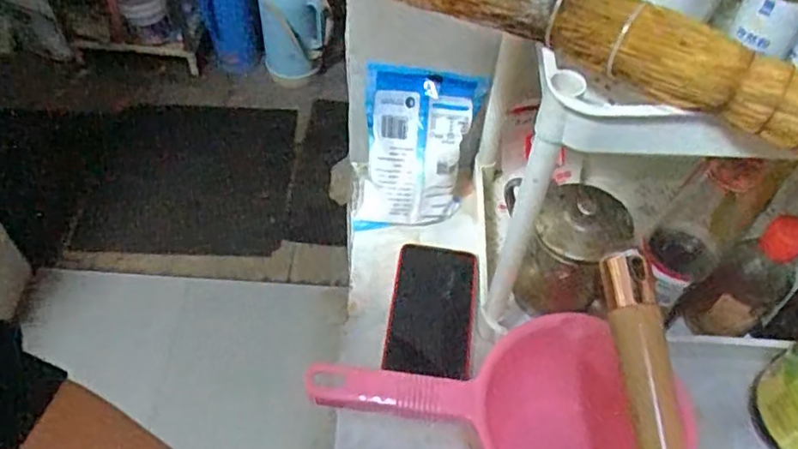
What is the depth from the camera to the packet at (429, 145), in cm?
65.6
